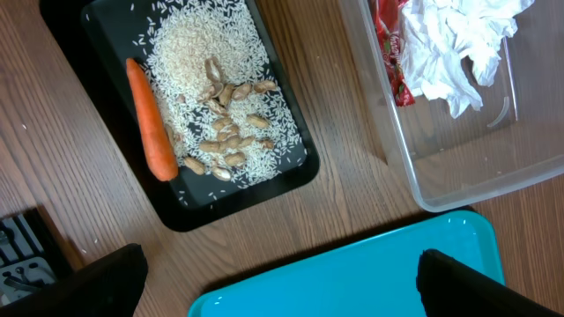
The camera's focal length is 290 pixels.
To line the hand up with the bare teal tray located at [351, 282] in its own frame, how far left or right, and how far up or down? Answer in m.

You'd move 0.092m right and 0.246m down.

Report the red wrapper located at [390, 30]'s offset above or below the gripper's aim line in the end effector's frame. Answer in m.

It's 0.064m up in the gripper's frame.

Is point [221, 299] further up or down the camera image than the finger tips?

Point [221, 299] is further down in the camera image.

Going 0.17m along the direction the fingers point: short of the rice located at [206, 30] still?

yes

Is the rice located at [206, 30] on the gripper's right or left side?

Left, as far as I can tell.

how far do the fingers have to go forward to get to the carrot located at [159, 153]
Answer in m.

0.209m in the pointing direction.

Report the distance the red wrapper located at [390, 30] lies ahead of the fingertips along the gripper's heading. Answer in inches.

Approximately 9.0in.

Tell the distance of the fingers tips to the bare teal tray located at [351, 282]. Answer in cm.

33.1cm in a straight line.

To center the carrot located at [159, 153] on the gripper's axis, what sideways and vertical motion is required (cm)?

It's 13.3cm left and 5.8cm down in the gripper's frame.

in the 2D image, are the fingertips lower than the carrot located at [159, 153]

Yes.

